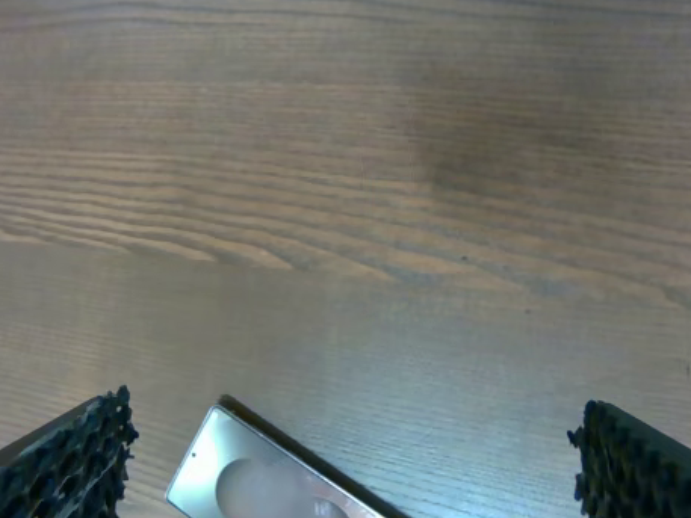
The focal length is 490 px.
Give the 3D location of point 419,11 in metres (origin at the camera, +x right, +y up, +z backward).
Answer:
(0.055, 0.182, -0.356)

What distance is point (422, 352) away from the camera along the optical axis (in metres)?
0.322

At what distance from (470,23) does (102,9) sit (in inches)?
12.42

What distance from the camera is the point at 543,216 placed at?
1.034 feet

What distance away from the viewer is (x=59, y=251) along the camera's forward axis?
0.403 meters

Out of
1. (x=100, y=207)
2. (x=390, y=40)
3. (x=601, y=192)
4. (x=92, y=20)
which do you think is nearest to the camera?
(x=601, y=192)

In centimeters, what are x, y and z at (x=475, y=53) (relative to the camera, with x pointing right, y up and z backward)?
(9.2, 14.5, -34.1)

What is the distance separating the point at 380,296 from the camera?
334mm

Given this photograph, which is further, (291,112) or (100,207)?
(100,207)

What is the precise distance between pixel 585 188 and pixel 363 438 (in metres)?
0.218

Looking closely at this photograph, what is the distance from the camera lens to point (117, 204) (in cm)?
39.6

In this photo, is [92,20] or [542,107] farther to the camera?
[92,20]

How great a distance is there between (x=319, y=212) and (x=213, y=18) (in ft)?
0.622

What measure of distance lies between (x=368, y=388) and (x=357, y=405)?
0.013m

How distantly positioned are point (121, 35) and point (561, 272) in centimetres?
39.9

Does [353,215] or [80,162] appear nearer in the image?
[353,215]

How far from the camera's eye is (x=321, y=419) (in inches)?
13.07

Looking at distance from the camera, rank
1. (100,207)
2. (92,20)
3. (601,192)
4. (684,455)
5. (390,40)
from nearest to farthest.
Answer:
(684,455), (601,192), (390,40), (100,207), (92,20)

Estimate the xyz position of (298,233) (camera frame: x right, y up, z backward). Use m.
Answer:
(-0.033, 0.018, -0.355)

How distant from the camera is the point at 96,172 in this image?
15.95 inches

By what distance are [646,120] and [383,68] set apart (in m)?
0.180

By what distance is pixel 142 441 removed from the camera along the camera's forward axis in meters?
0.362

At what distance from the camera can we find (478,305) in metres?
0.317
